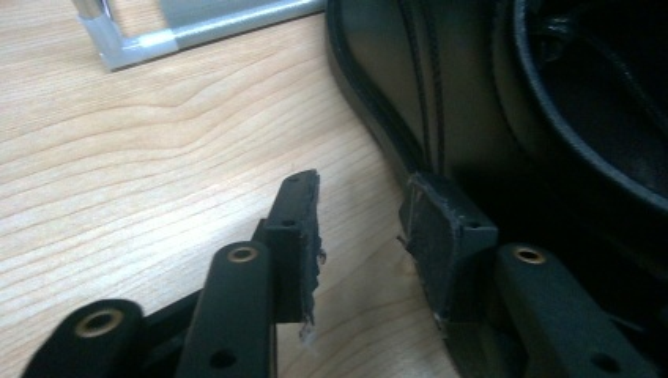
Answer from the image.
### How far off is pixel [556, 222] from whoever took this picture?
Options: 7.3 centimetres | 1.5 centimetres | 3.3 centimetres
7.3 centimetres

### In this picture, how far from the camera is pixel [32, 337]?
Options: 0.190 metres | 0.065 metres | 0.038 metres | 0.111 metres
0.111 metres

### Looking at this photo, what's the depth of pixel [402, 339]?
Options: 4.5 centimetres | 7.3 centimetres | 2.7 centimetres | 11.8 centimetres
11.8 centimetres

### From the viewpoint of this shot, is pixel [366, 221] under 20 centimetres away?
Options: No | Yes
Yes

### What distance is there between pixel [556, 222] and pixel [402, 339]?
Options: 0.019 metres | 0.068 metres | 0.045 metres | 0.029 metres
0.068 metres

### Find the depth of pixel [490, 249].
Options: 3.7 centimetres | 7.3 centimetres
7.3 centimetres

